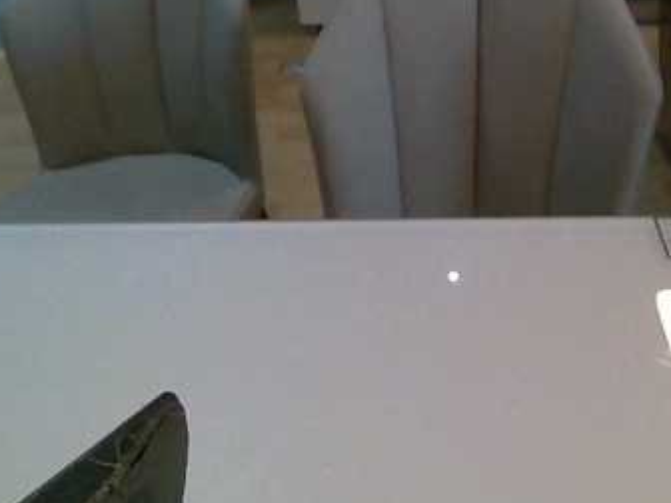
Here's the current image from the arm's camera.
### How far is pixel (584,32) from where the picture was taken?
Depth: 37.5in.

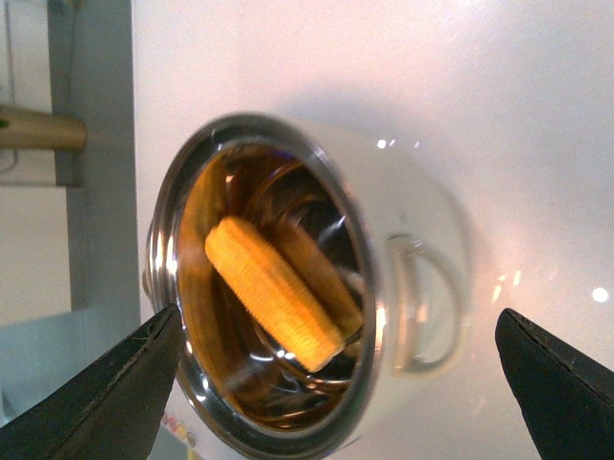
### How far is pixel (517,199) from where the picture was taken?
Depth: 11.2in.

